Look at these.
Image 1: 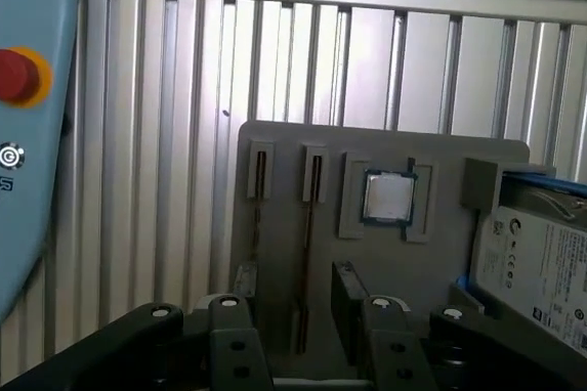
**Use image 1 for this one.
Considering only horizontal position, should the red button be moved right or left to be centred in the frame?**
right

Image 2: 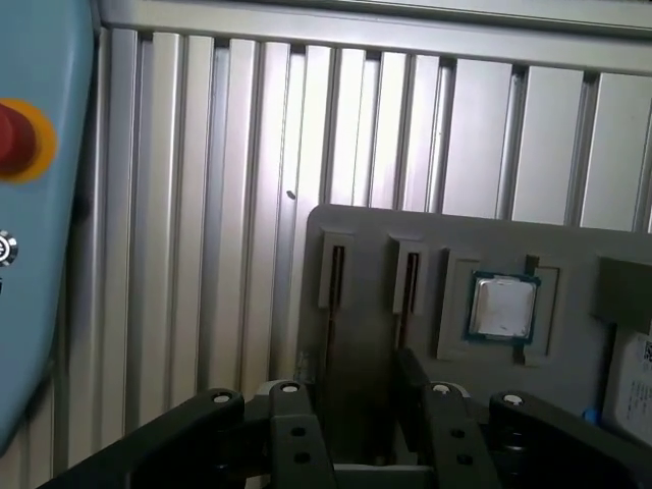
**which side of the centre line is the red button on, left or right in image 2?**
left

